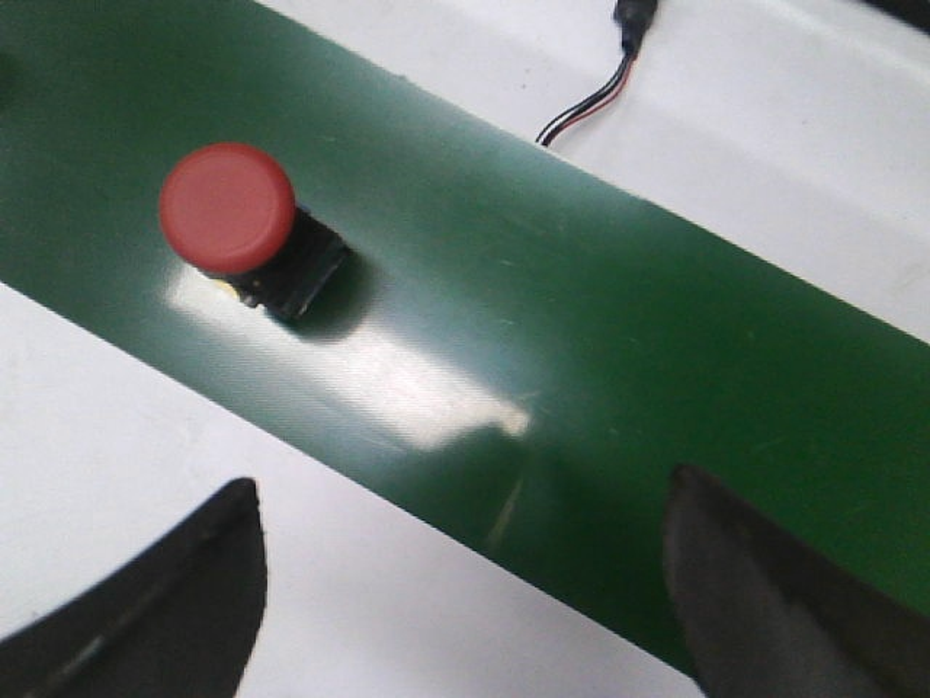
If I poke the black connector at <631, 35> on its left side, will it slide toward the centre of the photo?
no

To swap the black connector and the red button at <227, 204>, which way should someone at the camera slide the red button at <227, 204>, left or right?
right

A rangefinder aimed at the black connector accidentally measured the red button at <227, 204> instead. Is the resulting reading for the black connector too high or too low?
too low

Gripper's leading side when heading for the red button at <227, 204>, camera view: left or right?
left

A robot ignoring depth compares the image sizes of the red button at <227, 204> and the black connector. Would it overestimate or underestimate the true size of the red button at <227, 204> relative to the black connector?
overestimate

